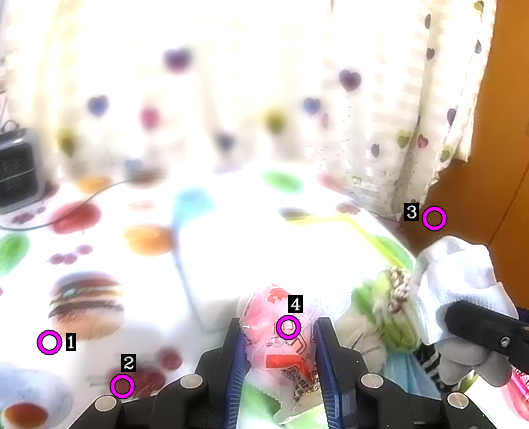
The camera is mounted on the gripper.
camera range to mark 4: 113 mm
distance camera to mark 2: 184 mm
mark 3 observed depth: 984 mm
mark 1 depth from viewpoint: 197 mm
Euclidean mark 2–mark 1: 92 mm
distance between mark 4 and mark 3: 1088 mm
